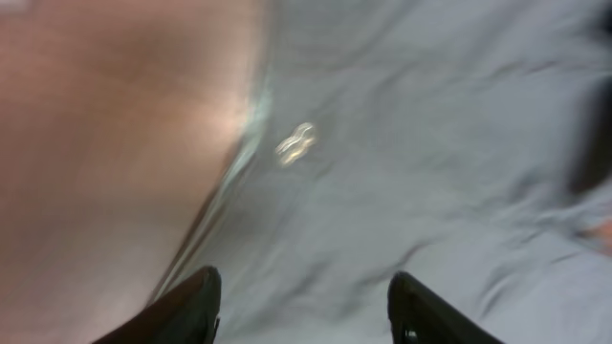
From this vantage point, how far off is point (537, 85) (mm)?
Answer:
Approximately 251 mm.
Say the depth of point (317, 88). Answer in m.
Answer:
Roughly 0.200 m from the viewpoint.
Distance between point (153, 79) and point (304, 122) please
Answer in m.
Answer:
It comes to 0.092 m.
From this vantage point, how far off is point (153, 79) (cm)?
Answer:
That's 17.2 cm.
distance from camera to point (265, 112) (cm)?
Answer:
I'd estimate 19.5 cm.
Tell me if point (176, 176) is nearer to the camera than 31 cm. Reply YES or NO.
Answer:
YES
